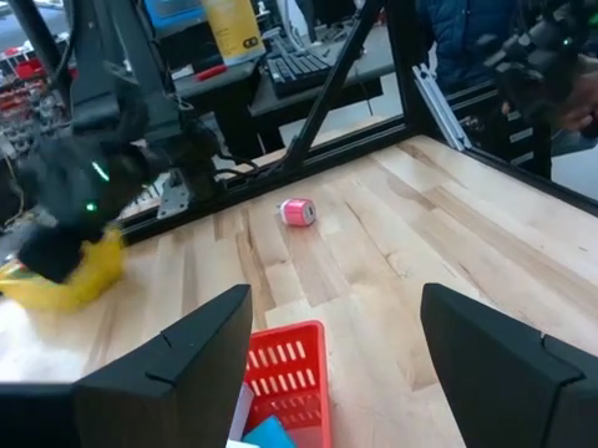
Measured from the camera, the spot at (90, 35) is 43.8cm away.
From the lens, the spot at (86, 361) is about 40.9cm away.
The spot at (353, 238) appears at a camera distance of 45.7cm.
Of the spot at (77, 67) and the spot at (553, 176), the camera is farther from the spot at (553, 176).
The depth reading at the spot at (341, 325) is 34.7cm.
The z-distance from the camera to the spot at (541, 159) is 70.8cm.
